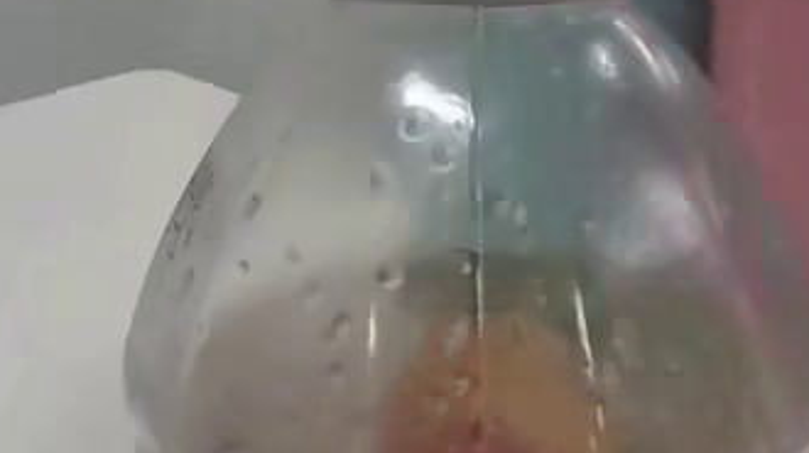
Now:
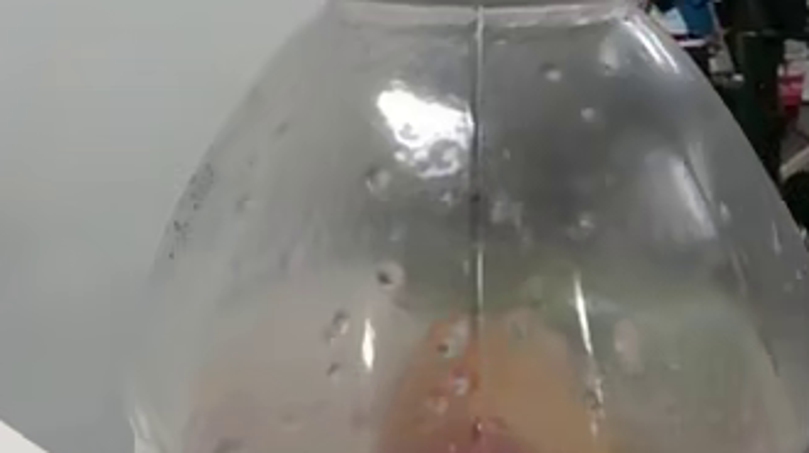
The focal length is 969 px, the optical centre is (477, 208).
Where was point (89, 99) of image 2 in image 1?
out of view
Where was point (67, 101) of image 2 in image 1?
out of view
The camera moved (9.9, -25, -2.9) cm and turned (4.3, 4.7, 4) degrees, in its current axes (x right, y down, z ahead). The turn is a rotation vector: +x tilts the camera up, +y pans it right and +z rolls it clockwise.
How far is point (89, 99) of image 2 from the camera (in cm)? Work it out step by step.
In image 1: out of view, so can't triangulate
Depth: about 155.8 cm
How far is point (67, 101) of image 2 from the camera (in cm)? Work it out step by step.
In image 1: out of view, so can't triangulate
Depth: about 153.2 cm
